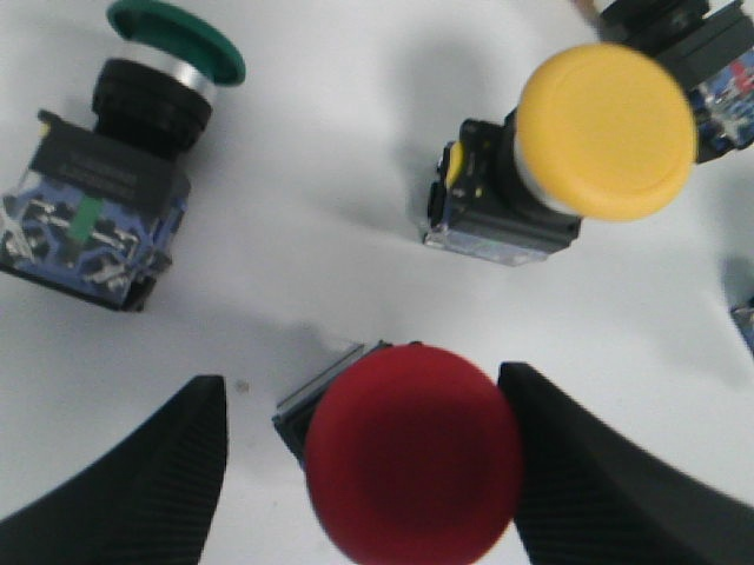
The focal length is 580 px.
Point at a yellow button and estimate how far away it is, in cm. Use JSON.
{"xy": [606, 130], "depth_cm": 11.8}
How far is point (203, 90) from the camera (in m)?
0.156
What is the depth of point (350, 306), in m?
0.181
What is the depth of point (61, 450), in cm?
15.9
